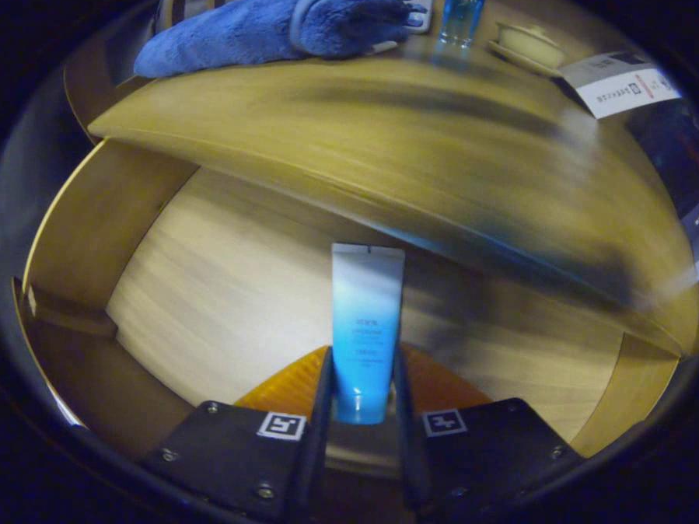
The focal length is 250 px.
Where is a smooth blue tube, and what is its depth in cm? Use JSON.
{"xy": [360, 371], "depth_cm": 11.5}
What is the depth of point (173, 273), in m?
0.155
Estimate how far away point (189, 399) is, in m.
0.118
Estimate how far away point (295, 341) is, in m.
0.142
